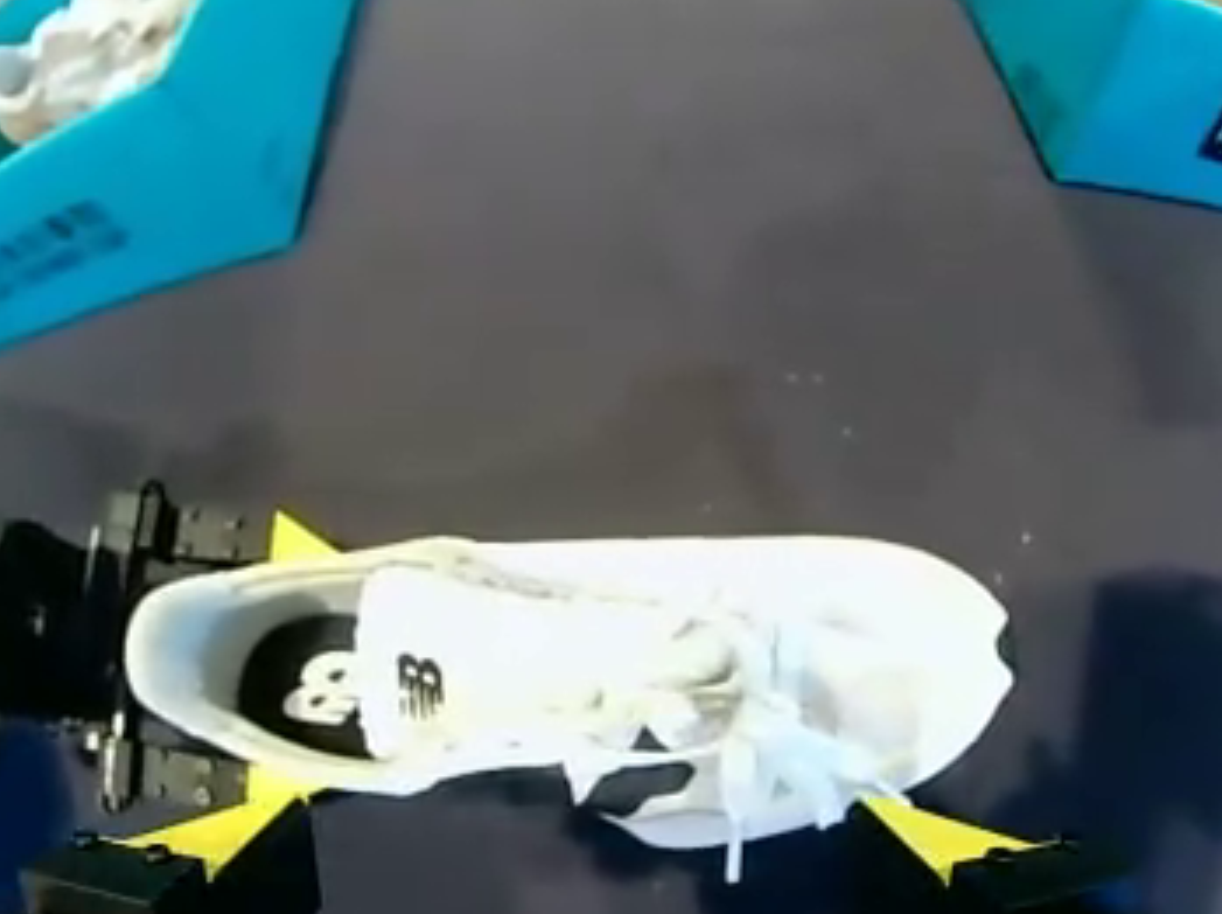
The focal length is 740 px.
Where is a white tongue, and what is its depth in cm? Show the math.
Location: (467, 660)
Endpoints: (358, 665), (704, 645)
Size in pixels = √((704 - 358)² + (665 - 645)²) = 347 px
Physical size ≈ 9.2 cm
Distance from the camera = focal length · physical size / size in pixels = 740 · 9.2 / 347 = 19.6 cm
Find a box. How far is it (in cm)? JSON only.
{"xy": [1087, 54], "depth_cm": 22.9}
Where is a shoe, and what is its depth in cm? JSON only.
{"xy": [716, 691], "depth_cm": 19.9}
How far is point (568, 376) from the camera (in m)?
0.315
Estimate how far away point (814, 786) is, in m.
0.205
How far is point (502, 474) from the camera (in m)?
0.310
